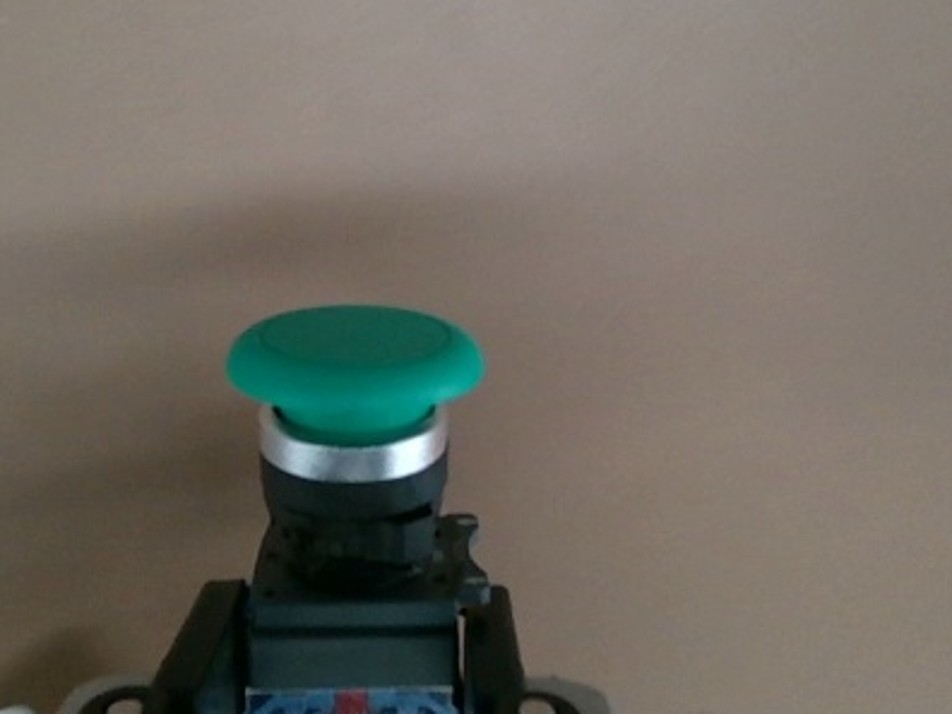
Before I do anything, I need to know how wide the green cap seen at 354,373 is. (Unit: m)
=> 0.039 meters.
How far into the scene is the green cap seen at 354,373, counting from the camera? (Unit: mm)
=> 140 millimeters.
